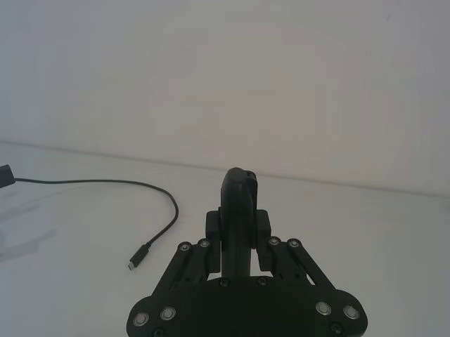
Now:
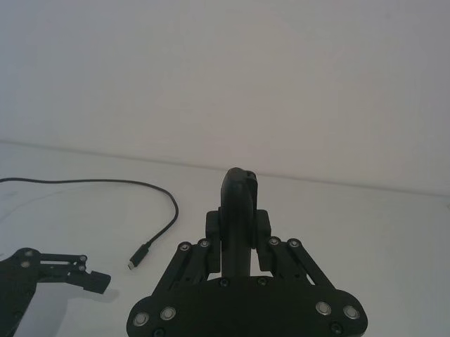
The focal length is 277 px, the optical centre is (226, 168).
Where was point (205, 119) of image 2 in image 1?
[205, 120]
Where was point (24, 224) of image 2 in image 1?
[25, 224]
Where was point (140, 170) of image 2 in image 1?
[140, 170]
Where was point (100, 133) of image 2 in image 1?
[100, 134]
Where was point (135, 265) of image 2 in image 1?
[135, 265]
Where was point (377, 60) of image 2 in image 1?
[378, 60]
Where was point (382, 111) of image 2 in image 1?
[382, 111]
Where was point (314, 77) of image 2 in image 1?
[314, 77]
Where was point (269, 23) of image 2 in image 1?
[269, 23]
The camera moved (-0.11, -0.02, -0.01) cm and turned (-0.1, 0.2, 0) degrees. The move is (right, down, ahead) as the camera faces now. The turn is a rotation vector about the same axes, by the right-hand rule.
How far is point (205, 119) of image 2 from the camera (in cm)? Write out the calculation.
Same point in image 1: (205, 120)
Lens distortion: small
Corrected for the turn = (205, 120) rotated by (0.1, -0.2, 0) degrees = (204, 119)
Parallax in x = 204 - 205 = -1 px, too small to triangulate
Depth by eye ≈ 57.0 cm
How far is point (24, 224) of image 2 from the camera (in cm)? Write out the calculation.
Same point in image 1: (25, 224)
Lens distortion: small
Corrected for the turn = (25, 224) rotated by (0.1, -0.2, 0) degrees = (24, 224)
Parallax in x = 24 - 24 = 0 px, too small to triangulate
Depth by eye ≈ 38.2 cm
